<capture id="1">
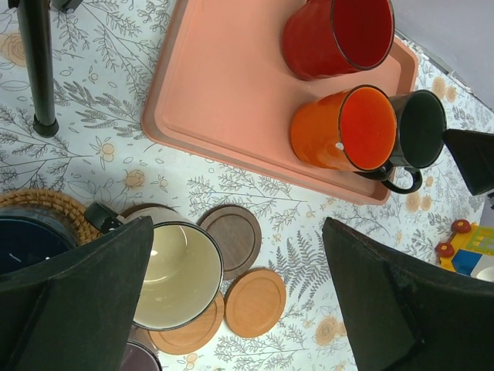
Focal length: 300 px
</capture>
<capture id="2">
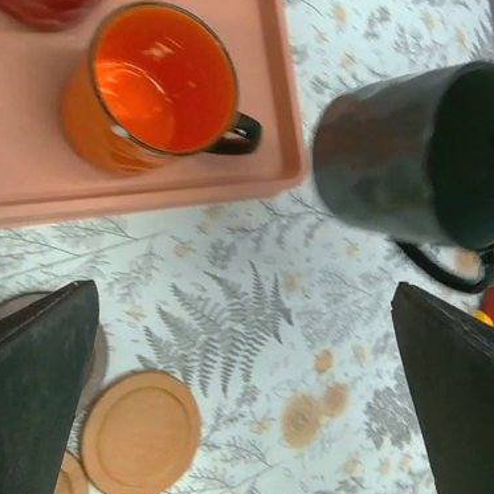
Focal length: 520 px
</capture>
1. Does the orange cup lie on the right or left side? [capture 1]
Right
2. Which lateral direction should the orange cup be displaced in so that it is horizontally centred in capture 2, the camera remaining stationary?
Right
